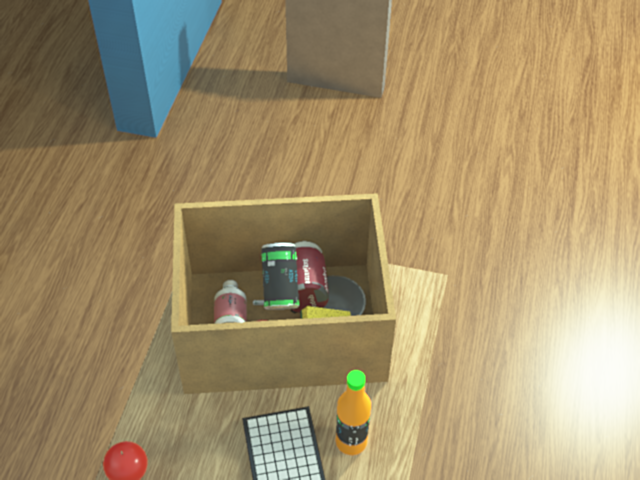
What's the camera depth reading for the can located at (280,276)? I'd estimate 5.9 ft.
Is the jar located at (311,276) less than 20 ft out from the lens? yes
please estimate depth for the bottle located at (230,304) Its depth is about 6.2 ft.
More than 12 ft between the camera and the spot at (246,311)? no
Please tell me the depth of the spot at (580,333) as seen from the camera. The camera is 9.3 ft from the spot at (580,333).
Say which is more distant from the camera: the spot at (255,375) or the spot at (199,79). My answer is the spot at (199,79).
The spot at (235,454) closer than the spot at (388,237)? yes
